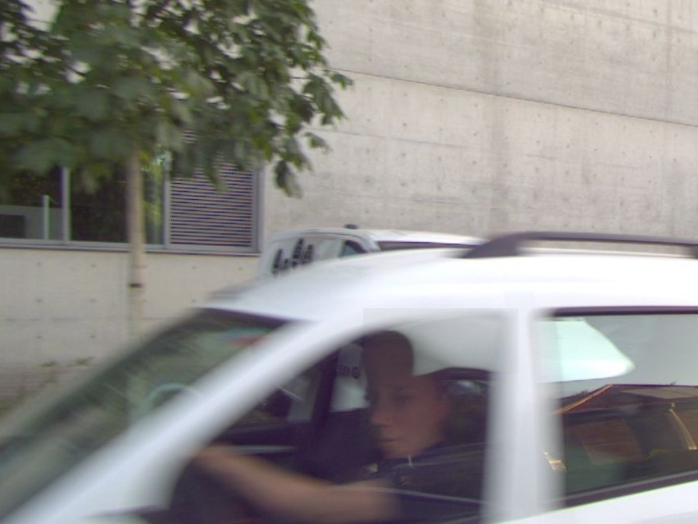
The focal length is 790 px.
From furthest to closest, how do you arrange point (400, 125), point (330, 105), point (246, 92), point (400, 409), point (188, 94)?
point (400, 125) → point (330, 105) → point (246, 92) → point (188, 94) → point (400, 409)

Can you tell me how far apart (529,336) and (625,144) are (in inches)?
517

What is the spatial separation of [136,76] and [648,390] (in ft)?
12.8

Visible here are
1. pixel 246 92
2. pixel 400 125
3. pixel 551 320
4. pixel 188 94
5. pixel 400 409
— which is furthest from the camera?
pixel 400 125

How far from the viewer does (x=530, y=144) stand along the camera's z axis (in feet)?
43.9

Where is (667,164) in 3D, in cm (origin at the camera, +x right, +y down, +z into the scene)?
(608, -183, 1439)

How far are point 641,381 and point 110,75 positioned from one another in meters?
3.86

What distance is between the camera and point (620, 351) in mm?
2052

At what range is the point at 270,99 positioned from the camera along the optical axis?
6178mm

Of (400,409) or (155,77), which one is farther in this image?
(155,77)

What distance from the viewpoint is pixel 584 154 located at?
541 inches

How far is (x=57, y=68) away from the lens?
18.3 feet

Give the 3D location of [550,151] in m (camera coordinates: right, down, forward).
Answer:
(3.54, -1.87, 13.49)

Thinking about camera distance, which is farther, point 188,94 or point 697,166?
point 697,166

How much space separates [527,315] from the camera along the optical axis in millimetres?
1973

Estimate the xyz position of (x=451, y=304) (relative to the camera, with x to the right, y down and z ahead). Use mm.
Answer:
(283, 111, 2125)

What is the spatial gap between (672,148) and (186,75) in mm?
12127

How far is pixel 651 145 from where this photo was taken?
14.3 meters

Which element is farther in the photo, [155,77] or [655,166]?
[655,166]

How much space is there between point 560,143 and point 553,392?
1197cm

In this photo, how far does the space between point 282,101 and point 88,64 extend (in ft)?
7.54

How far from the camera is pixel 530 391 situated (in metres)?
2.28

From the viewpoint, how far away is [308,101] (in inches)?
255
